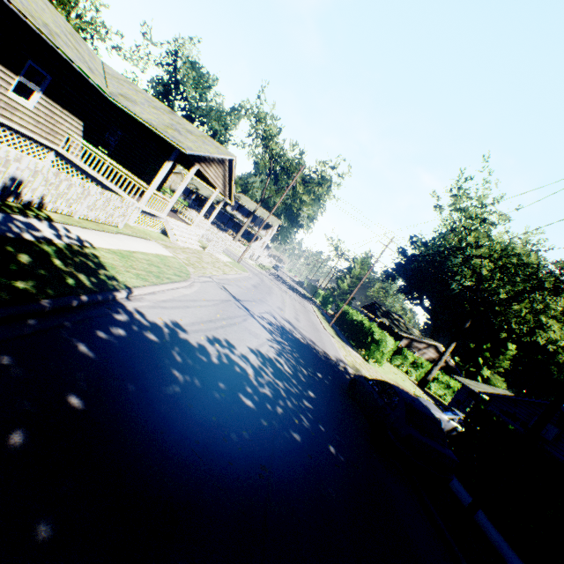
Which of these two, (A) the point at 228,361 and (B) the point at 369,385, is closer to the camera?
(A) the point at 228,361

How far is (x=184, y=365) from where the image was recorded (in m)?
5.66

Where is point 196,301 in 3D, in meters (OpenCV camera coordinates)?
(-2.95, 0.69, 9.80)

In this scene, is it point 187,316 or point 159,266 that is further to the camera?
point 159,266

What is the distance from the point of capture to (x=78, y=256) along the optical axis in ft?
22.4

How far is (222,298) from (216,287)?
1269mm

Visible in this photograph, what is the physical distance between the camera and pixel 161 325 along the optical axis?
6.58 metres

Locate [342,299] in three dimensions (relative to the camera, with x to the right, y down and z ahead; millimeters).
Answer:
(15934, 4536, 74438)

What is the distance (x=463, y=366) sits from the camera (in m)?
56.8

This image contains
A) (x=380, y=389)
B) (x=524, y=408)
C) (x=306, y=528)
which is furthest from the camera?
(x=524, y=408)

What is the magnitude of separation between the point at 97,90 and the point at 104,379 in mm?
15849

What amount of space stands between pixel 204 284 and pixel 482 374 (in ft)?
208

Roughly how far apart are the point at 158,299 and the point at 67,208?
4517 millimetres

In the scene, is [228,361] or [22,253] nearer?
[22,253]

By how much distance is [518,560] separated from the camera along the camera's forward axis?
720 centimetres

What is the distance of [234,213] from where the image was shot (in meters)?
59.5

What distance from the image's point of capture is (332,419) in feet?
26.2

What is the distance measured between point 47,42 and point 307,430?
1646cm

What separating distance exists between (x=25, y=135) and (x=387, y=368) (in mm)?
32843

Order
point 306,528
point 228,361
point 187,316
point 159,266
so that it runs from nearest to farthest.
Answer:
point 306,528 → point 228,361 → point 187,316 → point 159,266

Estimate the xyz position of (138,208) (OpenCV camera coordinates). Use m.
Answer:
(-7.03, -3.61, 13.84)

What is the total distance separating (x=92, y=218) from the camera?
10172 millimetres

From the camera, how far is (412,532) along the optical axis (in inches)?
216
